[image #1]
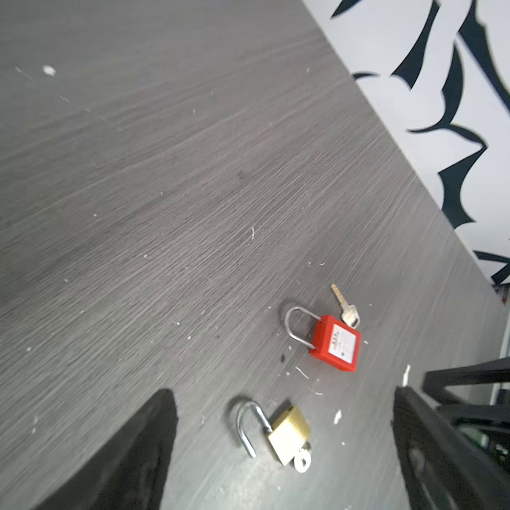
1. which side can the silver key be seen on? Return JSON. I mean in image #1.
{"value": "right"}
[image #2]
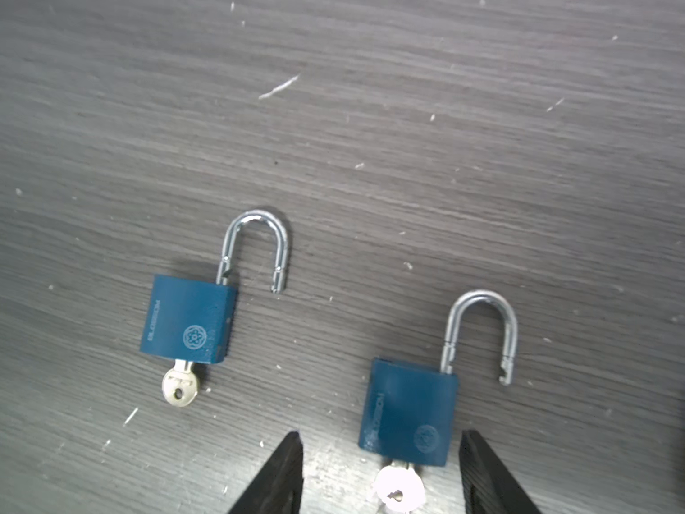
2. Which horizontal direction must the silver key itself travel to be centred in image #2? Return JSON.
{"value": "right"}
